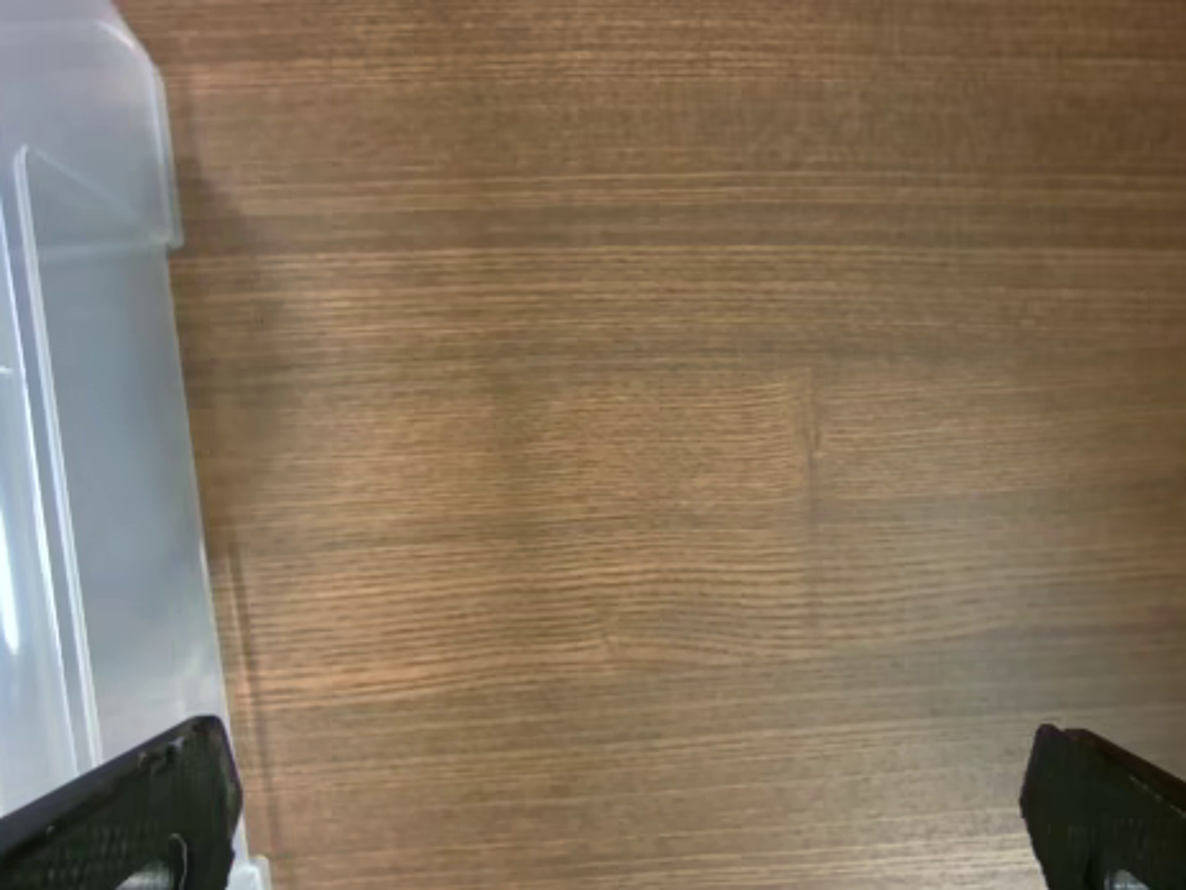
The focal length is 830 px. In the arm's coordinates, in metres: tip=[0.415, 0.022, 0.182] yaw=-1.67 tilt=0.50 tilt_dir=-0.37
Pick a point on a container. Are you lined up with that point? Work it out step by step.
Container: at (31, 90)
Going straight down, the gripper lands at: (572, 586)
Offset right in the picture: about -0.115 m
Offset up in the picture: about 0.110 m
Picture right, in the arm's axes = (cos(yaw), sin(yaw)) = (cos(-1.67), sin(-1.67)) = (-0.099, -0.995)
Picture up, in the arm's axes = (-sin(yaw), cos(yaw)) = (0.995, -0.099)
Move = offset right * picture right + offset up * picture up = -0.115 * (-0.099, -0.995) + 0.110 * (0.995, -0.099) = (0.121, 0.104) m
Target = tip + move = (0.415, 0.022) + (0.121, 0.104) = (0.536, 0.126) m
Length of the move = sqrt(0.121^2 + 0.104^2) = 0.160 m
Lined up (within 0.02 m)? 0.160 >= 0.02, so no
